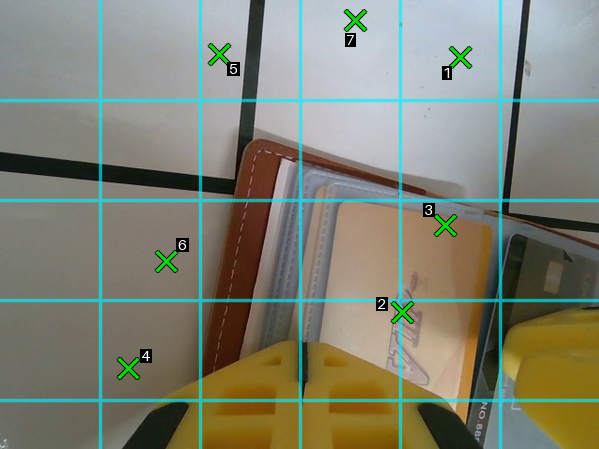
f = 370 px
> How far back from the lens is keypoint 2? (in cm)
roughly 10.3 centimetres
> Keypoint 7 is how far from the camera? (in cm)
roughly 10.6 centimetres
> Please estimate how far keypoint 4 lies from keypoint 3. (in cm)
roughly 9.2 centimetres
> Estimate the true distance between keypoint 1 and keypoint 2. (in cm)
roughly 8.6 centimetres
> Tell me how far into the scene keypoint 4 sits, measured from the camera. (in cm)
roughly 8.9 centimetres
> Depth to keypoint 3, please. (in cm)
roughly 10.7 centimetres
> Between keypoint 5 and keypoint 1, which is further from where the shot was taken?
keypoint 1
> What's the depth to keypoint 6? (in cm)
roughly 9.0 centimetres
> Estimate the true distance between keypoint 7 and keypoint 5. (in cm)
roughly 4.2 centimetres
